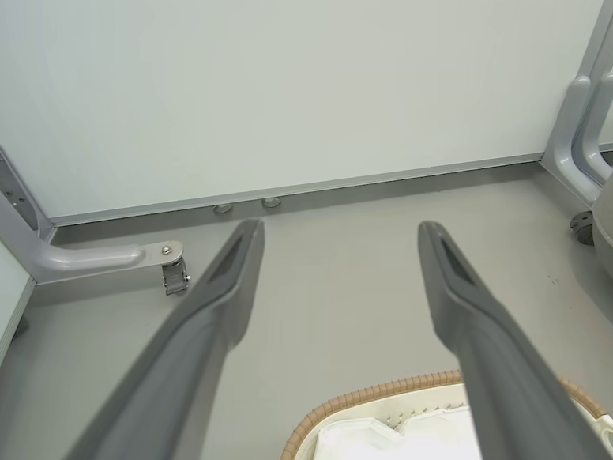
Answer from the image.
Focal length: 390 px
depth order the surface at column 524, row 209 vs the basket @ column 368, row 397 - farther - the surface at column 524, row 209
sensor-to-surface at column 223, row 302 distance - 0.08 meters
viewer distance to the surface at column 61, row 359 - 0.57 meters
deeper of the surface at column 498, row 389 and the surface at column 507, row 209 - the surface at column 507, row 209
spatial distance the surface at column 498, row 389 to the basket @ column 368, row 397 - 0.32 meters
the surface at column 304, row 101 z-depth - 0.59 meters
